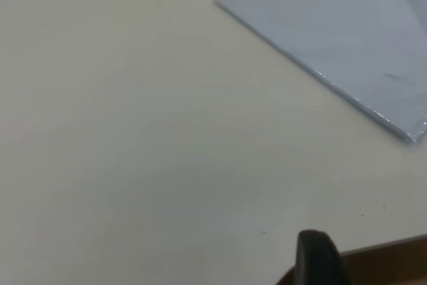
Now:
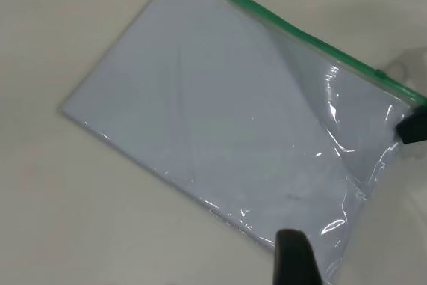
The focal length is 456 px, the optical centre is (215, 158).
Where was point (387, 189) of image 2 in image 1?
out of view
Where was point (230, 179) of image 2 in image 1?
[336, 59]
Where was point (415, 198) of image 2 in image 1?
out of view
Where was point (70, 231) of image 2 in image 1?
[207, 75]
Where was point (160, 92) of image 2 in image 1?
out of view
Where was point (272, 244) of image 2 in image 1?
[366, 109]
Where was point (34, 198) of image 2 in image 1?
[187, 52]
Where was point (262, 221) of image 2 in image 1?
[359, 91]
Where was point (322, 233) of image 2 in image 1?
[415, 108]
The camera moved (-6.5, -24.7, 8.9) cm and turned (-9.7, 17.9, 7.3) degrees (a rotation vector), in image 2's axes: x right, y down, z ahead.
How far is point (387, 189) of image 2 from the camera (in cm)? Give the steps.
In image 1: out of view, so can't triangulate
Depth by eye: about 50.1 cm
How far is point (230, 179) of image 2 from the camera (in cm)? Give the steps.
In image 1: (336, 59)
Lens distortion: small
Without the rotation = (336, 59) rotated by (9.7, -17.9, -7.3) degrees = (175, -28)
Disparity in y = -28 - 179 = -207 px
Pixels from centre = -28 - 158 = -186 px
Depth = (focal length * move down - pixels from centre * move ahead) / disparity = (456 * (-24.7) - (-186) * 8.9) / (-207) = (-11263.2 - (-1655.4)) / (-207) = -9607.8 / (-207) = 46.4 cm
